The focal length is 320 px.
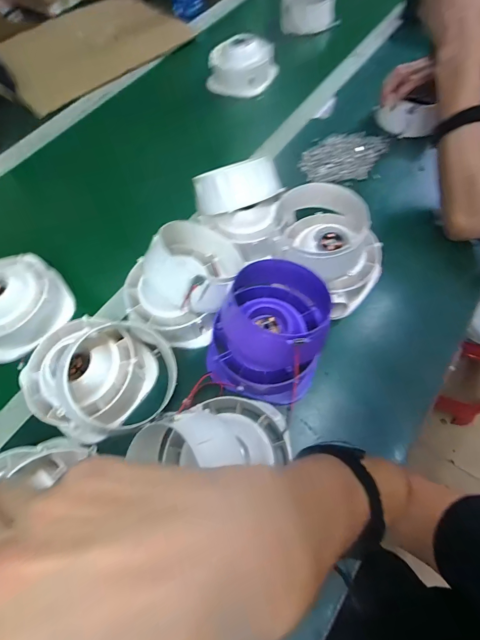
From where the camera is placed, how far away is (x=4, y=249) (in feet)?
2.37

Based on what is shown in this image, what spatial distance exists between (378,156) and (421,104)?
0.348ft

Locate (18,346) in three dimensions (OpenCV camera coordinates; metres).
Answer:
(-0.317, 0.038, 0.457)

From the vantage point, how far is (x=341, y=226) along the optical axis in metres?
0.42

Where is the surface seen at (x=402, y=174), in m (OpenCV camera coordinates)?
(0.279, -0.250, 0.544)

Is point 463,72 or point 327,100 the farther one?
point 327,100

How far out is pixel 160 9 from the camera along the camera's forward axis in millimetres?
965

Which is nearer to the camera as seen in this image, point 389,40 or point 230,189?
point 230,189

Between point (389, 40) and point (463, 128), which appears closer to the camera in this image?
point (463, 128)

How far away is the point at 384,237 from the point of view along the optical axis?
0.52m

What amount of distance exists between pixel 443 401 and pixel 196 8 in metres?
1.35

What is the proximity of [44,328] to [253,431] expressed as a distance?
35.7cm

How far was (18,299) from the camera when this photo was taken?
0.44 meters

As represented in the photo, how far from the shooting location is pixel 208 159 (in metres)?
1.01

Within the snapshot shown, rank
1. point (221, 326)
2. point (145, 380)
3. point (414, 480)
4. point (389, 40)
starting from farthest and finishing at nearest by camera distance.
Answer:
point (389, 40), point (145, 380), point (221, 326), point (414, 480)

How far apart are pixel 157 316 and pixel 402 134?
0.55 meters

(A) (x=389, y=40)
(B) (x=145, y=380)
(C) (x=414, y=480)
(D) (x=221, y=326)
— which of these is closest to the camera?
(C) (x=414, y=480)

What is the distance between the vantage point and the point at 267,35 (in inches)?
37.12

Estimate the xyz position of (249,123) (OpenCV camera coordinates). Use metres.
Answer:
(0.030, -0.624, 1.011)

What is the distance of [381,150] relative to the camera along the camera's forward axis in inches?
21.96

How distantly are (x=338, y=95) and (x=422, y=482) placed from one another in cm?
70.3

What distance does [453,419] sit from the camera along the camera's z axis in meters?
1.00

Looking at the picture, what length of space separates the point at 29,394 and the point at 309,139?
599 millimetres
